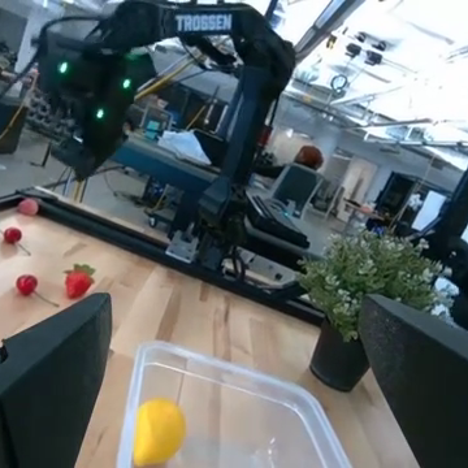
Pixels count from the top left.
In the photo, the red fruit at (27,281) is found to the left of the gripper.
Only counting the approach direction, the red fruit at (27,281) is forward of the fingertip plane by 0.35 metres.
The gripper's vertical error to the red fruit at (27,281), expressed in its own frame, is 0.16 metres down.
